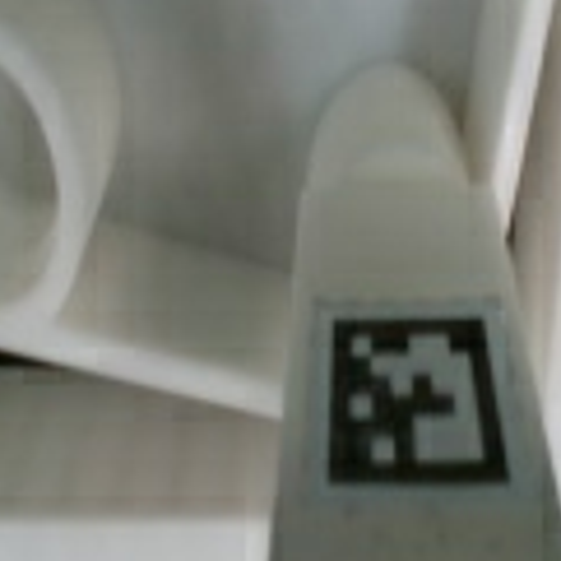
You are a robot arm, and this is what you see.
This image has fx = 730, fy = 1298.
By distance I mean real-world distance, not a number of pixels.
The vector from the spot at (178, 141) to the spot at (340, 34) has a length of 3.4 cm.
The spot at (108, 456) and the spot at (266, 155) are 4.5 cm apart.
As the crow flies, the spot at (67, 433) to the spot at (132, 271) is 2.3 cm.
The camera is separated from the spot at (108, 456) by 14.7 cm.
The distance between the lens and the spot at (67, 433) is 15.1 cm.
As far as I can tell, the spot at (340, 34) is 14.1 cm from the camera.
